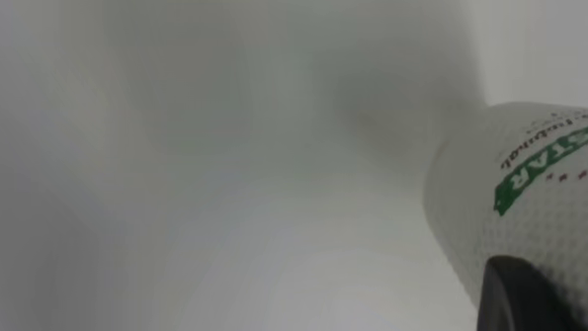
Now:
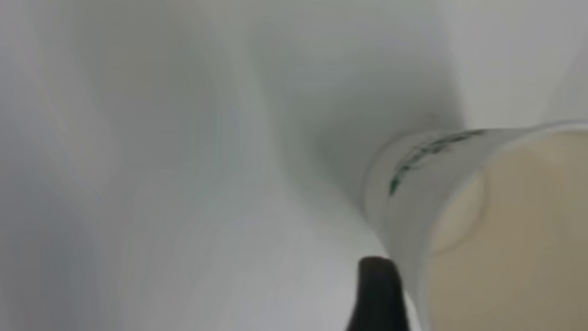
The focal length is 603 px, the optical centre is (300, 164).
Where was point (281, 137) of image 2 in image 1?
[311, 123]
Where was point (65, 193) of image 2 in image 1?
[65, 181]
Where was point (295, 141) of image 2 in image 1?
[328, 128]
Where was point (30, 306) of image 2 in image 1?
[24, 308]
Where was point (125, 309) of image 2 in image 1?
[130, 314]
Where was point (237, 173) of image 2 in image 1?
[260, 163]
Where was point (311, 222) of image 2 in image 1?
[343, 221]
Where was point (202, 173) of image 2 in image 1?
[220, 162]
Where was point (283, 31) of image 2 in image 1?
out of view
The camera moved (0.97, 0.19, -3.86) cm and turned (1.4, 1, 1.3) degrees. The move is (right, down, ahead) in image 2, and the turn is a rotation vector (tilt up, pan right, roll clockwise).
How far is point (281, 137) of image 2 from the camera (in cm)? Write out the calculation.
Same point in image 1: (311, 123)
Lens distortion: small
Corrected for the turn = (311, 123) rotated by (-1.4, -1, -1.3) degrees = (300, 138)
Disparity in x = 300 - 281 = 19 px
Pixels from centre = 300 - 300 = 0 px
Depth = (focal length * move right - pixels from centre * move ahead) / disparity = (603 * 0.97 - 0 * (-3.86)) / 19 = (584.91 - 0) / 19 = 584.91 / 19 = 30.8 cm
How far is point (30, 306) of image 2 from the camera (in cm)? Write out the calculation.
Same point in image 1: (24, 308)
Lens distortion: small
Corrected for the turn = (24, 308) rotated by (-1.4, -1, -1.3) degrees = (13, 331)
Disparity in y = 331 - 306 = 25 px
Pixels from centre = 331 - 164 = 167 px
Depth = (focal length * move down - pixels from centre * move ahead) / disparity = (603 * 0.19 - 167 * (-3.86)) / 25 = (114.57 - (-644.62)) / 25 = 759.19 / 25 = 30.4 cm
